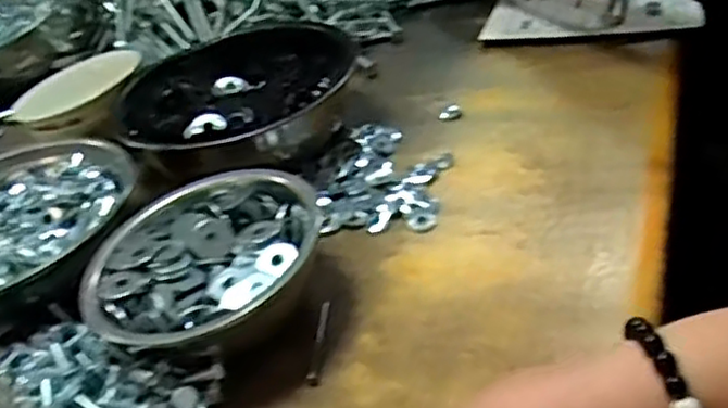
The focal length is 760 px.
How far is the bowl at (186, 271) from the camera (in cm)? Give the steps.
Edges: (86, 268), (310, 268)
Real span ≈ 16.2 cm
Span in pixels = 310 - 86 = 224 px
Depth = focal length · real span / span in pixels = 760 · 16.2 / 224 = 55.0 cm
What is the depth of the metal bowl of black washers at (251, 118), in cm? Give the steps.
Edges: (114, 115), (352, 72)
Real span ≈ 23.6 cm
Span in pixels = √((352 - 114)² + (115 - 72)²) = 242 px
Depth = focal length · real span / span in pixels = 760 · 23.6 / 242 = 74.1 cm
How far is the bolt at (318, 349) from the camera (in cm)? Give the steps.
Edges: (328, 301), (310, 386)
Real span ≈ 6.1 cm
Span in pixels = √((328 - 310)² + (386 - 301)²) = 87 px
Depth = focal length · real span / span in pixels = 760 · 6.1 / 87 = 53.3 cm
